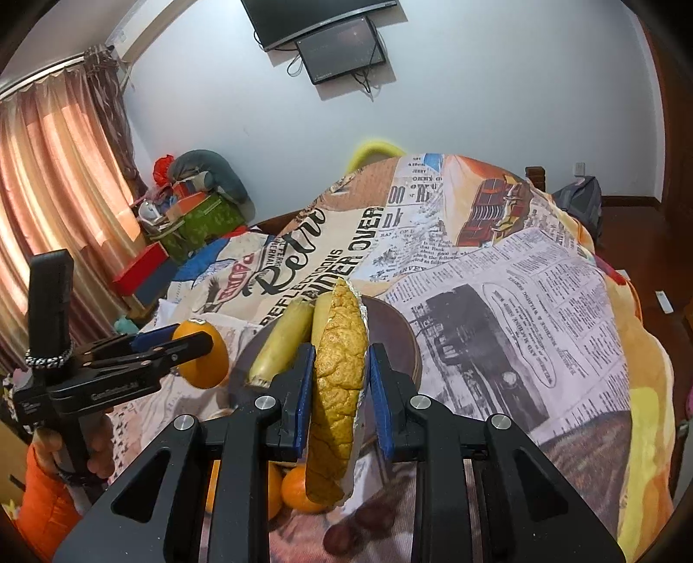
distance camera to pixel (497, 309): 22.9 centimeters
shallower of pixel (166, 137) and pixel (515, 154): pixel (515, 154)
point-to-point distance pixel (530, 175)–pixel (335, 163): 108.2 centimeters
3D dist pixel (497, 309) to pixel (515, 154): 141.7 centimeters
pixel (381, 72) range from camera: 102.1 centimeters
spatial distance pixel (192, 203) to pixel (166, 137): 71.6 centimeters
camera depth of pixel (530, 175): 64.1 centimeters
